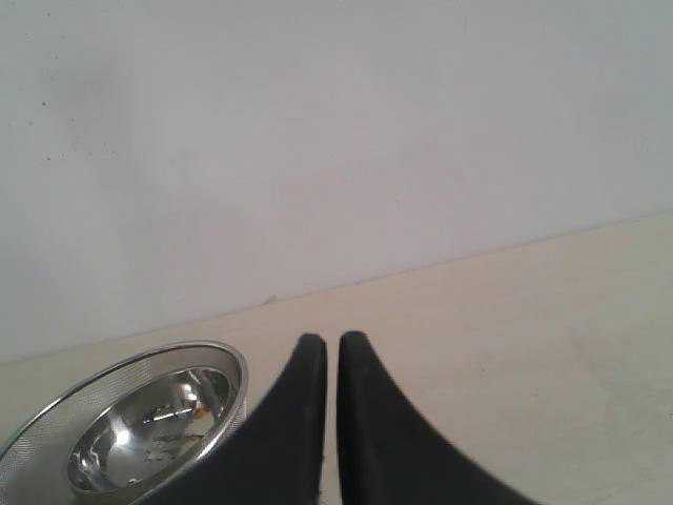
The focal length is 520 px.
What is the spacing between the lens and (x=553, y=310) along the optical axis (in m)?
0.543

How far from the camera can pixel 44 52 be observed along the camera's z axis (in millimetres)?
641

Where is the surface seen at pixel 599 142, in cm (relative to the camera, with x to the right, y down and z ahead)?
(32.7, -10.4, 64.6)

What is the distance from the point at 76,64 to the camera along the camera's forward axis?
64.5 cm

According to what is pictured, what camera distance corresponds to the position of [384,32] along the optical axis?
60.9 cm

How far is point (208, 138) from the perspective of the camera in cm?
67.1

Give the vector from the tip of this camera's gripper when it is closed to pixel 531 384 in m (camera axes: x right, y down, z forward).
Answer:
(0.169, 0.103, 0.327)

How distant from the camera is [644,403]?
1.291ft

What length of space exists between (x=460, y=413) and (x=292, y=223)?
1.169 ft

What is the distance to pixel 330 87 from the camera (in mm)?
637

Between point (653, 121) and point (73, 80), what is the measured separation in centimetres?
71.4

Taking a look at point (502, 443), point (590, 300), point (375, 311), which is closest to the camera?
point (502, 443)

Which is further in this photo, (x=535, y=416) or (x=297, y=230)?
(x=297, y=230)

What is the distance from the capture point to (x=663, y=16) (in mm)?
586

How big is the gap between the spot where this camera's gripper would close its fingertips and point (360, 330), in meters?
0.505

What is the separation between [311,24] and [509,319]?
0.400 m

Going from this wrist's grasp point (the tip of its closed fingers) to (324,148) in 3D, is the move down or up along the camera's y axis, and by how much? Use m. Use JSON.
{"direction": "up", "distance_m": 0.133}

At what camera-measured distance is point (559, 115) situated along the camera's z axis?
0.636 meters

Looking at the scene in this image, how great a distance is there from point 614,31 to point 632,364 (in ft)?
1.248

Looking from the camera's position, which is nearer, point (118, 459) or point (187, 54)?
point (118, 459)

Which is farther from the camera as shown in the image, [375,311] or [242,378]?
[375,311]

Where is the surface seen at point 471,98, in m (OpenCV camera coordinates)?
(0.166, -0.156, 0.633)

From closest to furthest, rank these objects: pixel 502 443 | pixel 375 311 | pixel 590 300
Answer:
pixel 502 443
pixel 590 300
pixel 375 311

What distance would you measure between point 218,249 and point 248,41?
28.4 cm

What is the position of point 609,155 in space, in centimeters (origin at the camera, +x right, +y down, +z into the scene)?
(34.2, -8.9, 65.2)

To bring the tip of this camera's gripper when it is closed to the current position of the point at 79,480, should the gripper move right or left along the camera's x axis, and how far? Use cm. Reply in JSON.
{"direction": "left", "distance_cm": 19.8}

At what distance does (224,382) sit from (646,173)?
0.566 meters
